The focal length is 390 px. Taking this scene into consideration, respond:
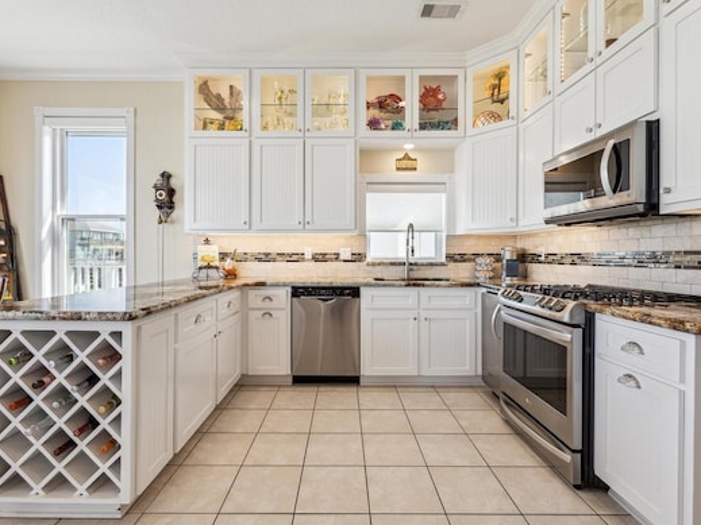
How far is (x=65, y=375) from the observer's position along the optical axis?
1.60 meters

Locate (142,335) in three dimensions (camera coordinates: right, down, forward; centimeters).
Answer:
(-91, 32, 169)

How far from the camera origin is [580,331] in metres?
1.95

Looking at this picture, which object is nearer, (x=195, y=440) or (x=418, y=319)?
(x=195, y=440)

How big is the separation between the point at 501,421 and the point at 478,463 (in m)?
0.64

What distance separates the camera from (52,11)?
2.79m

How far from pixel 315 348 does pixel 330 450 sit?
1194mm

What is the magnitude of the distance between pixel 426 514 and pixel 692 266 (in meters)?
1.81

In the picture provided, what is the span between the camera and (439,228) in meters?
3.97

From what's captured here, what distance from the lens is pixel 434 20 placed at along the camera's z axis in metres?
2.97

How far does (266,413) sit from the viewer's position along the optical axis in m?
2.81

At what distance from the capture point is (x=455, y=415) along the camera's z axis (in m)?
2.84

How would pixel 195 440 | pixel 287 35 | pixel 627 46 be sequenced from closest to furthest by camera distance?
pixel 627 46, pixel 195 440, pixel 287 35

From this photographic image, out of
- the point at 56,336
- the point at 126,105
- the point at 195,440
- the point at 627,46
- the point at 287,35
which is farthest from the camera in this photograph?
the point at 126,105

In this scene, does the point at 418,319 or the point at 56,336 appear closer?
the point at 56,336

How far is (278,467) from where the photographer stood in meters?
2.10

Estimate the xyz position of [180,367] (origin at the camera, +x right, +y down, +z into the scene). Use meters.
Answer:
(-0.92, 0.57, 2.11)

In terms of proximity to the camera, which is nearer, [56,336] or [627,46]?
[56,336]

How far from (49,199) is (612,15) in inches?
191

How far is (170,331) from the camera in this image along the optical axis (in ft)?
6.54

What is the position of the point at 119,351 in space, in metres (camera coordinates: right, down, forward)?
(-0.97, 0.37, 1.62)

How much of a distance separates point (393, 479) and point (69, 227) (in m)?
3.94

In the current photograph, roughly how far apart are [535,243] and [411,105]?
1.71 meters
